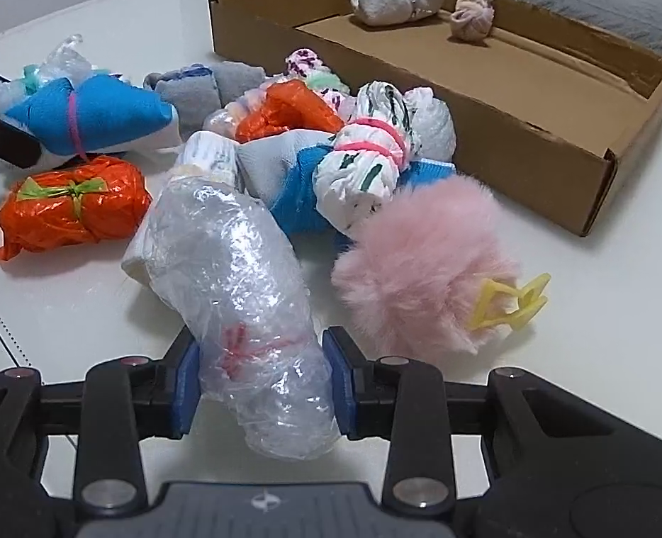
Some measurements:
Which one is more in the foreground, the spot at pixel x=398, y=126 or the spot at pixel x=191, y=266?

The spot at pixel x=191, y=266.

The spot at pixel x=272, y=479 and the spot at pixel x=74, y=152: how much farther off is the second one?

Approx. 3.9 inches.

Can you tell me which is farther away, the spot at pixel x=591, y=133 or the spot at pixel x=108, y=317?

The spot at pixel x=591, y=133.

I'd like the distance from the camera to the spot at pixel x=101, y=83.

Approx. 9.5 inches.

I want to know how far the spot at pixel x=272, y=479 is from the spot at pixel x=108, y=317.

Approx. 4.0 inches.

